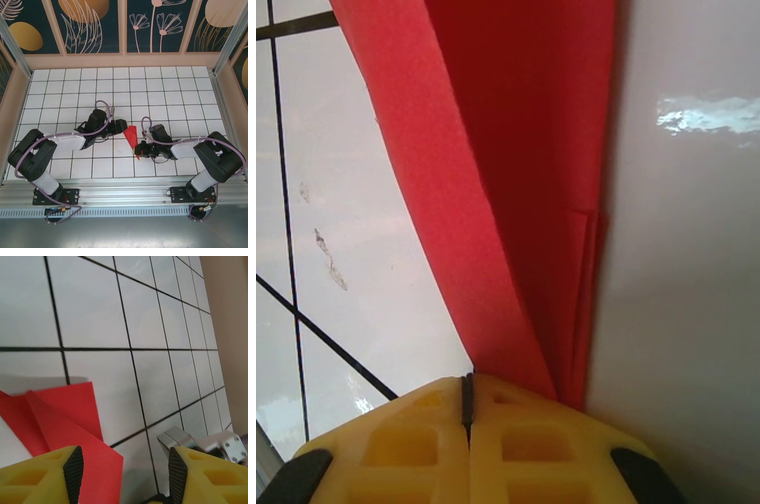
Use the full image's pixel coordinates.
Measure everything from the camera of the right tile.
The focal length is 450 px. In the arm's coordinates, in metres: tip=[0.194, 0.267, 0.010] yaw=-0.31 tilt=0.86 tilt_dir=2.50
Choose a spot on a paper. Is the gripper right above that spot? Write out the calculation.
Paper: pixel (517, 131)
Going straight down, the gripper lands at: (485, 393)
Offset right in the image ~ 0.017 m
Offset up in the image ~ 0.055 m
Image right, in the arm's axes = (cos(yaw), sin(yaw)) = (cos(-0.31), sin(-0.31)) = (0.952, -0.305)
Image up, in the arm's axes = (-sin(yaw), cos(yaw)) = (0.305, 0.952)
Move = offset right * image right + offset up * image up = 0.017 * (0.952, -0.305) + 0.055 * (0.305, 0.952) = (0.033, 0.047) m
Target = tip + move = (0.194, 0.267) + (0.033, 0.047) = (0.227, 0.314) m
Distance to move = sqrt(0.033**2 + 0.047**2) = 0.057 m
Lined up (within 0.02 m)? 0.057 >= 0.02, so no
